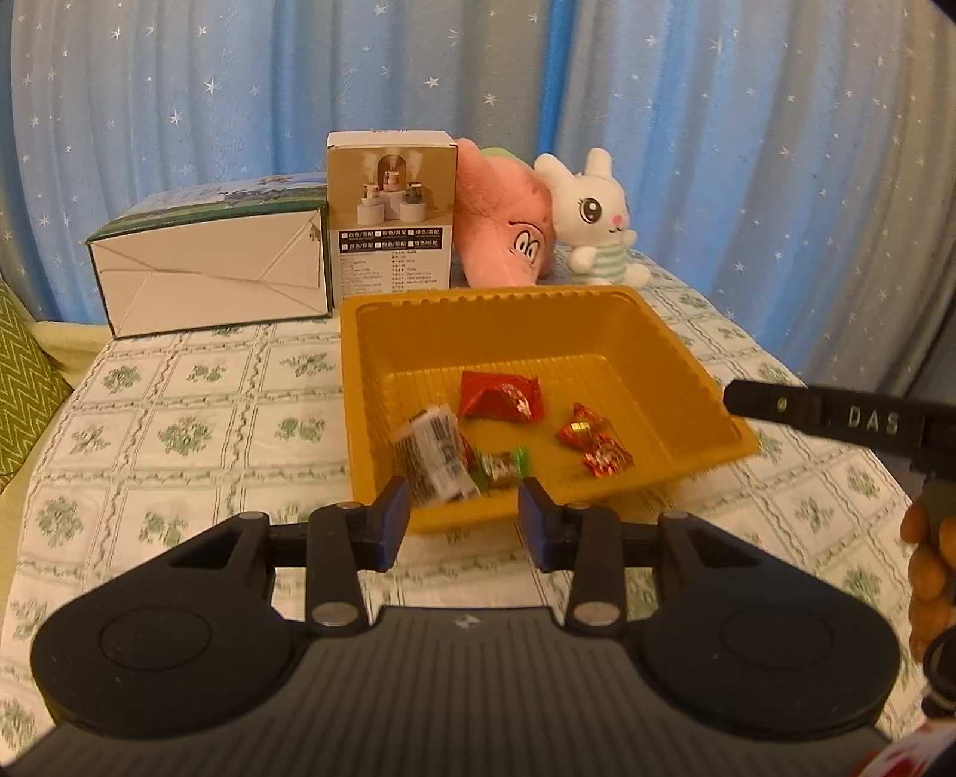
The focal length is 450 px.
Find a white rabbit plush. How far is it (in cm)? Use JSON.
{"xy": [597, 216], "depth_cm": 46.5}
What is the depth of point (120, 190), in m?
0.65
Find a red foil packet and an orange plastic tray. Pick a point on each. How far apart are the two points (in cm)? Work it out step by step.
Red foil packet: pixel (502, 394), depth ≈ 33.4 cm
Orange plastic tray: pixel (675, 358), depth ≈ 34.4 cm
Difference in the image plane ≈ 15.0 cm
Depth difference = 34.4 - 33.4 = 1.0 cm
Straight-line distance = √(difference in the image plane² + depth difference²) = √(15.0² + 1.0²) = 15.0 cm
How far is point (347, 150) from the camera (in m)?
0.39
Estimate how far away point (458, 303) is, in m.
0.37
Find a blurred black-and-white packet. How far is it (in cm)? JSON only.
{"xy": [432, 457], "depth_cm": 27.0}
